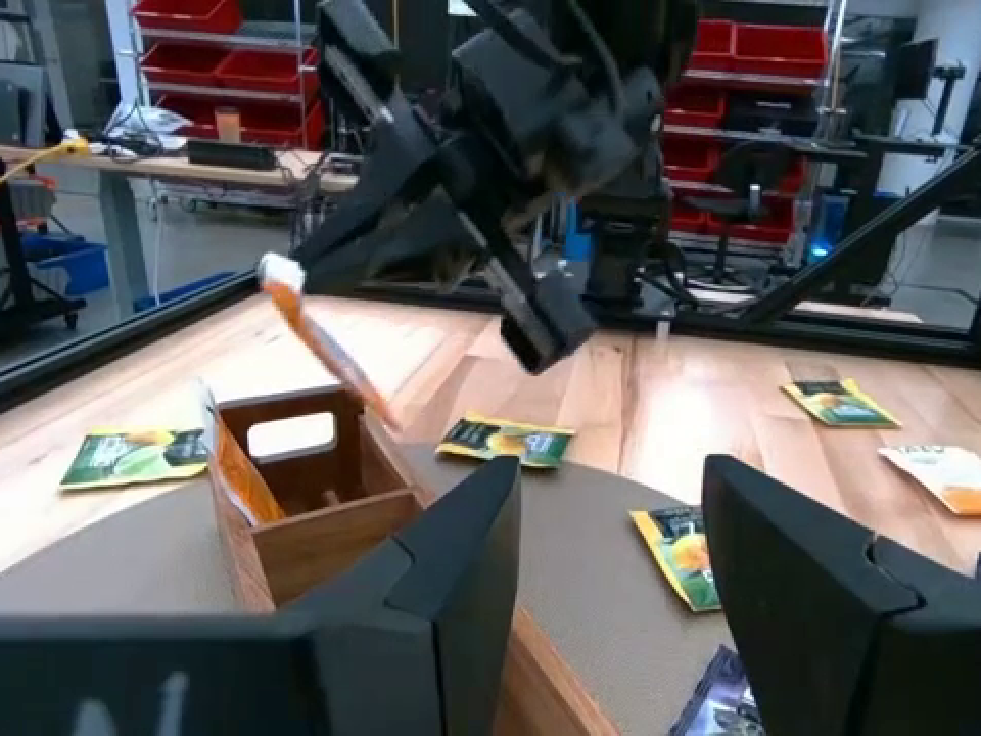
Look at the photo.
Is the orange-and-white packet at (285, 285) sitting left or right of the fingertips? Left.
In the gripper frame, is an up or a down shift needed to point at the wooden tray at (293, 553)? Down.
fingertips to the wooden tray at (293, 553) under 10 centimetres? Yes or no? No.
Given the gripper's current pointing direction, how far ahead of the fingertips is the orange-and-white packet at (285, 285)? ~14.7 centimetres.
